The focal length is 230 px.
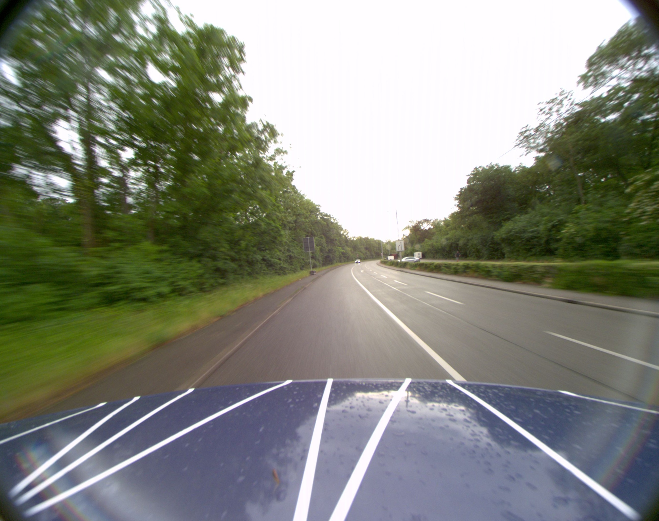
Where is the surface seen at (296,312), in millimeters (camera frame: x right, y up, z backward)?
(-1136, -1635, -7639)

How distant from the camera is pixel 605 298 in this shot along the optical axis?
24.1ft

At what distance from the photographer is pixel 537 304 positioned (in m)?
7.66

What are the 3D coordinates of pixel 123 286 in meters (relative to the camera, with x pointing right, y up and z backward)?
(-6.16, -0.69, -6.86)

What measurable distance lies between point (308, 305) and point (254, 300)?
2.23 meters

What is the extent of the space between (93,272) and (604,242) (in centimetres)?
3116

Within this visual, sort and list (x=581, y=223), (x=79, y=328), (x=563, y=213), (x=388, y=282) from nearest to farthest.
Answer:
(x=79, y=328) < (x=388, y=282) < (x=581, y=223) < (x=563, y=213)

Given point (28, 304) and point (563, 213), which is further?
point (563, 213)

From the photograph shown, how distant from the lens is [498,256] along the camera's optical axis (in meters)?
39.6

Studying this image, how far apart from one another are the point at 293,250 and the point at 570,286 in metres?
24.2

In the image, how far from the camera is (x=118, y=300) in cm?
682

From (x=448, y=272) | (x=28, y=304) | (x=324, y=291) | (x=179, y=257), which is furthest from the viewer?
(x=448, y=272)

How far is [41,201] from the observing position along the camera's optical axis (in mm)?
10272

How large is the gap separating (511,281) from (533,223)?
69.5 ft

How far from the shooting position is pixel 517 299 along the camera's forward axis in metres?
8.57

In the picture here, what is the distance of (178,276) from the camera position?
29.0 ft

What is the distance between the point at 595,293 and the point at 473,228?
5329 cm

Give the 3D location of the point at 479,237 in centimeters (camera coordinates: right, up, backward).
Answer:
(2660, 455, -4132)

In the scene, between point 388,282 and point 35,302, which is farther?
point 388,282

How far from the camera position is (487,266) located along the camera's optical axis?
13.4m

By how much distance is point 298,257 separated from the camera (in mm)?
28268

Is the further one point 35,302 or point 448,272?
point 448,272

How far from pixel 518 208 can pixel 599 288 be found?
130 ft
